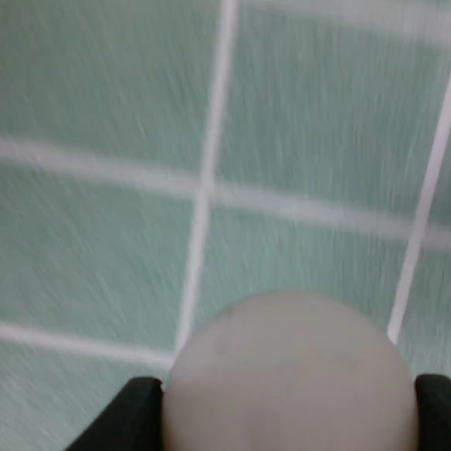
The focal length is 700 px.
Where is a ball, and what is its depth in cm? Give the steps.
Location: (290, 398)
Edges: (163, 402), (415, 402)
Size in pixels = 415 - 163 = 252 px
Physical size ≈ 3.7 cm
Distance = focal length · physical size / size in pixels = 700 · 3.7 / 252 = 10.3 cm
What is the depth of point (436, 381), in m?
0.11
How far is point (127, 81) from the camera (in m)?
0.14
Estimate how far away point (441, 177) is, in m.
0.14
